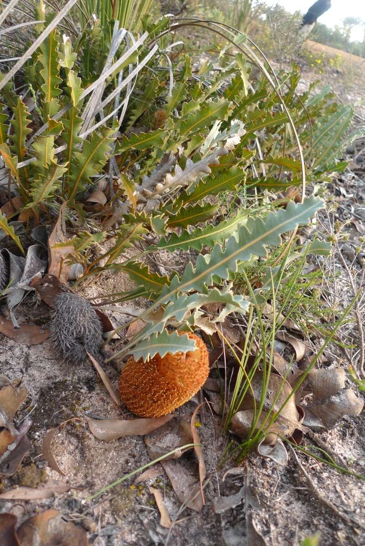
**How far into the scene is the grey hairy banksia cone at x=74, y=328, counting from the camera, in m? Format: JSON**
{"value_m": 0.461}

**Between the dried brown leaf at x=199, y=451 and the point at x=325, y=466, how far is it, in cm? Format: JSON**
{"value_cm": 11.3}

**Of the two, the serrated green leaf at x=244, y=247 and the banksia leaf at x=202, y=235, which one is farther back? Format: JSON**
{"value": "banksia leaf"}

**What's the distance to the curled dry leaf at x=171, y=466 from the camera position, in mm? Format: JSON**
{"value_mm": 435}

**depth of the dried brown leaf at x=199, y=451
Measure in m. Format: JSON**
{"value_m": 0.440}

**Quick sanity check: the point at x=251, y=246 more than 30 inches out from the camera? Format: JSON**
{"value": false}

